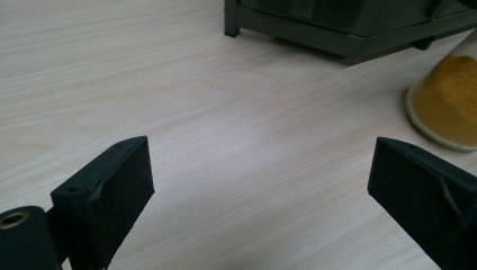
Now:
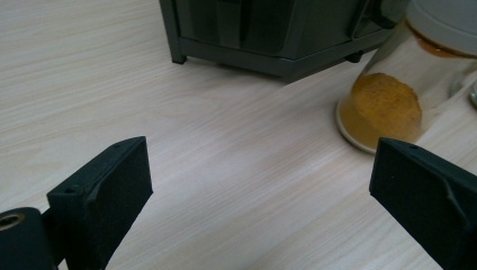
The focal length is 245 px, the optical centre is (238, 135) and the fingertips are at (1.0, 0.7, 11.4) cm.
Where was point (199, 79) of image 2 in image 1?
[253, 53]
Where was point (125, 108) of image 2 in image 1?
[176, 77]
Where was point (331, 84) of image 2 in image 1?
[397, 70]
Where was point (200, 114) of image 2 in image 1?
[255, 89]
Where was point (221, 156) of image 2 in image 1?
[278, 135]
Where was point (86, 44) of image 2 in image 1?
[135, 10]
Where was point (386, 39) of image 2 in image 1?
[467, 23]
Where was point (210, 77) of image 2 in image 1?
[265, 52]
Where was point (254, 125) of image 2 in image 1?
[315, 105]
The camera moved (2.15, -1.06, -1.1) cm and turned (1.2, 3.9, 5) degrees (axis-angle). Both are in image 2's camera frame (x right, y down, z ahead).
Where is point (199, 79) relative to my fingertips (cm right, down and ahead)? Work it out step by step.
In image 1: (253, 53)
Lens distortion: small
With the camera's turn undone = (253, 53) rotated by (-1.2, -3.9, -5) degrees = (229, 58)
Disparity in x = 229 - 199 = 30 px
Pixels from centre = 229 - 238 = -9 px
Depth = (focal length × move right - pixels from centre × move ahead) / disparity = (245 × 2.15 - (-9) × (-1.1)) / 30 = (526.75 - 9.9) / 30 = 516.85 / 30 = 17.2 cm
Right of the camera = (x - centre x) × depth / focal length = (199 - 238) × 17.2 / 245 = -2.7 cm
Down from the camera = (y - centre y) × depth / focal length = (79 - 135) × 17.2 / 245 = -3.9 cm
Offset = (right, down, depth) - fingertips = (-2.7, -3.9, 17.2) - (1.0, 0.7, 11.4) = (-3.7, -4.6, 5.8) cm
Between the fingers? no
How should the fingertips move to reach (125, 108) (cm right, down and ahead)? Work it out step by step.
In image 1: (176, 77)
Lens distortion: small
With the camera's turn undone = (176, 77) rotated by (-1.2, -3.9, -5) degrees = (154, 88)
Disparity in x = 154 - 125 = 29 px
Pixels from centre = 154 - 238 = -84 px
Depth = (focal length × move right - pixels from centre × move ahead) / disparity = (245 × 2.15 - (-84) × (-1.1)) / 29 = (526.75 - 92.4) / 29 = 434.35 / 29 = 15.0 cm
Right of the camera = (x - centre x) × depth / focal length = (125 - 238) × 15.0 / 245 = -6.9 cm
Down from the camera = (y - centre y) × depth / focal length = (108 - 135) × 15.0 / 245 = -1.7 cm
Offset = (right, down, depth) - fingertips = (-6.9, -1.7, 15.0) - (1.0, 0.7, 11.4) = (-7.9, -2.4, 3.6) cm
Between the fingers? no
